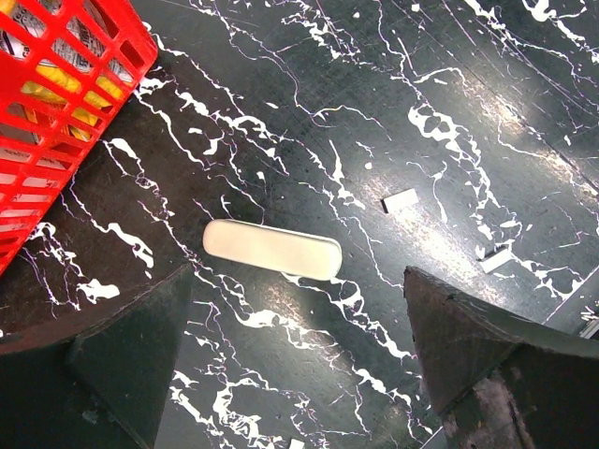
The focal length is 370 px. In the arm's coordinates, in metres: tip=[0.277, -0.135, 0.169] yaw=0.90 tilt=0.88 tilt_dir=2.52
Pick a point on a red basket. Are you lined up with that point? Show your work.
Red basket: at (65, 49)
Where the gripper would land, going straight down: (305, 258)
Error right in the image ≈ -0.146 m
Error up in the image ≈ 0.127 m
Image right, in the arm's axes = (cos(yaw), sin(yaw)) = (cos(0.90), sin(0.90)) = (0.622, 0.783)
Image up, in the arm's axes = (-sin(yaw), cos(yaw)) = (-0.783, 0.622)
Move = error right * image right + error up * image up = -0.146 * (0.622, 0.783) + 0.127 * (-0.783, 0.622) = (-0.190, -0.035) m
Target = tip + move = (0.277, -0.135) + (-0.190, -0.035) = (0.087, -0.170) m
Distance to move = sqrt((-0.190)^2 + (-0.035)^2) = 0.193 m
Lined up (within 0.02 m)? 0.193 >= 0.02, so no
